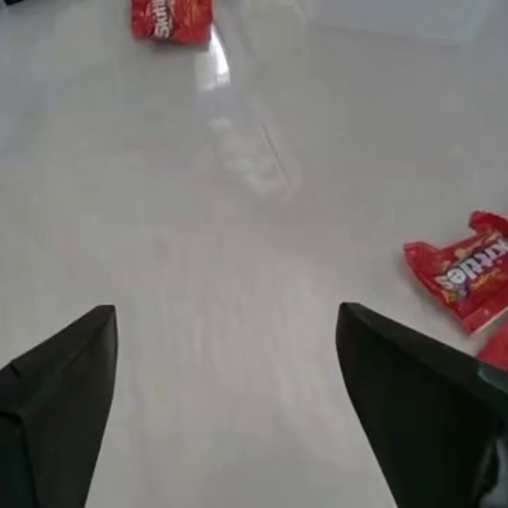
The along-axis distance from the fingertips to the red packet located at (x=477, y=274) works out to 166 millimetres.
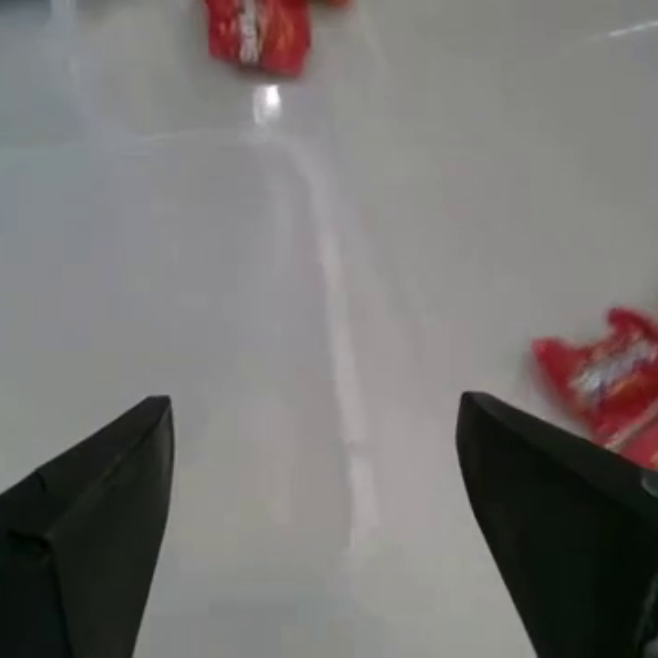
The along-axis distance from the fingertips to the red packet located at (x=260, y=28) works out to 422 millimetres.
